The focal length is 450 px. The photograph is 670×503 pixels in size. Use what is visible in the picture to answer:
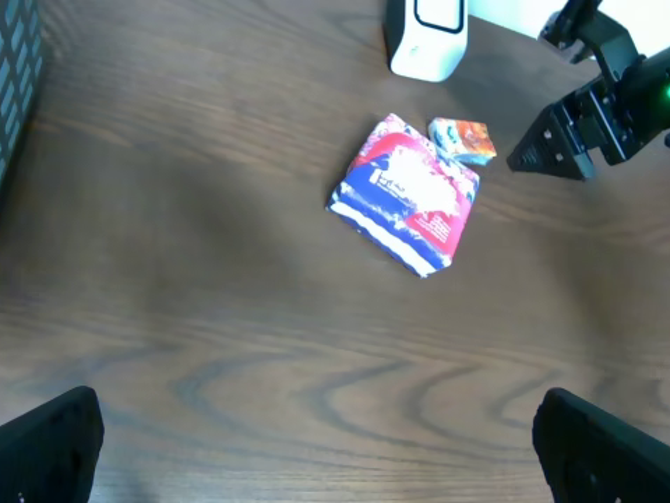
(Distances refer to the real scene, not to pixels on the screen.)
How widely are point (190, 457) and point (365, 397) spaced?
0.525 ft

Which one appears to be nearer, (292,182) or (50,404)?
(50,404)

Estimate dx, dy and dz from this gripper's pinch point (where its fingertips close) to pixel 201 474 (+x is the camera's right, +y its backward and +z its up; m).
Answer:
(-0.099, -0.251, -0.139)

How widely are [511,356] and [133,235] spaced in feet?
1.332

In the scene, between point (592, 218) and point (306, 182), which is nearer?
point (306, 182)

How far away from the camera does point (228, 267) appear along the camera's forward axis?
16.19 inches

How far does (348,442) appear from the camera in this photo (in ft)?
1.312

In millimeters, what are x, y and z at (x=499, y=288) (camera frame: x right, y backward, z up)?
(187, -527, -43)

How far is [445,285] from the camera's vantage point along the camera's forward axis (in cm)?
50.0

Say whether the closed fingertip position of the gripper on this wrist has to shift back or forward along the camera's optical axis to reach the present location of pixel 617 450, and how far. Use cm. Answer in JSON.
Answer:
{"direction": "back", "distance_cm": 2.4}

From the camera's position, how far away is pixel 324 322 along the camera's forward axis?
430 millimetres

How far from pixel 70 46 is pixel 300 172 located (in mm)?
253

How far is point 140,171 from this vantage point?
0.410 m

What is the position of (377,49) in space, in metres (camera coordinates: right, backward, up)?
(0.054, -0.586, 0.260)

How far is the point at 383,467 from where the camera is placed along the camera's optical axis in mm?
404

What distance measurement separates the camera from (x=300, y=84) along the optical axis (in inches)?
20.38

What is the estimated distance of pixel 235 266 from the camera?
0.414 meters

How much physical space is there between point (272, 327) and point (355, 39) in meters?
0.385

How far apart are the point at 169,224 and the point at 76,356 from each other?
0.134 metres

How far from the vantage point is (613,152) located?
36.9 cm

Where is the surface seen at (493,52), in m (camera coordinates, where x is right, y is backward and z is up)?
(0.234, -0.678, 0.295)

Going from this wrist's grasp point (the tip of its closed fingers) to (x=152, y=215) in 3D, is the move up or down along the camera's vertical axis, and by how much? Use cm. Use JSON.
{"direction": "up", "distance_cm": 6.6}

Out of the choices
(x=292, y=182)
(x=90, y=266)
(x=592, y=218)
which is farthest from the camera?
(x=592, y=218)

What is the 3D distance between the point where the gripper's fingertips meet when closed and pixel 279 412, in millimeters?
312

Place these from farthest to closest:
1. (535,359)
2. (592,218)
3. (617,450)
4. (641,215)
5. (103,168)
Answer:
(641,215)
(592,218)
(535,359)
(103,168)
(617,450)

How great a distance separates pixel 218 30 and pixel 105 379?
0.383 m
